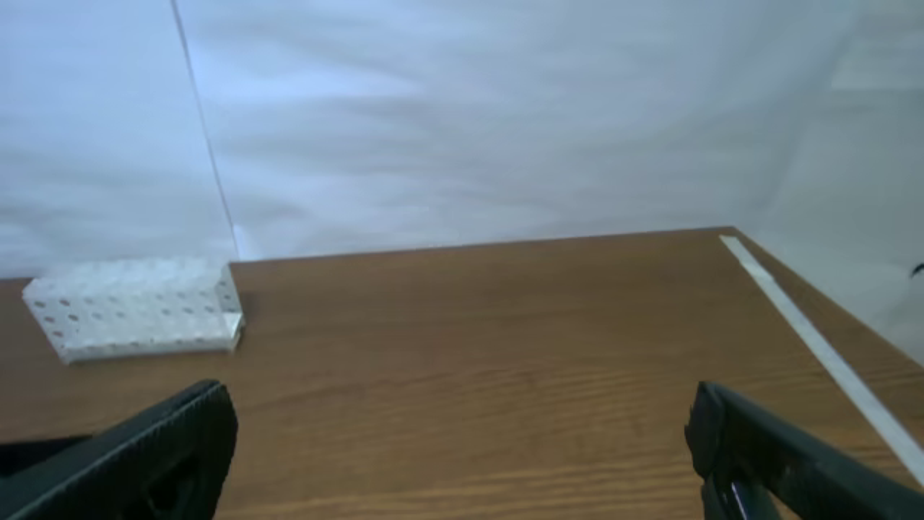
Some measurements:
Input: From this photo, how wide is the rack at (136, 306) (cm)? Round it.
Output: about 10 cm
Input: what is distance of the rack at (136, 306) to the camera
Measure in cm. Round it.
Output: about 48 cm
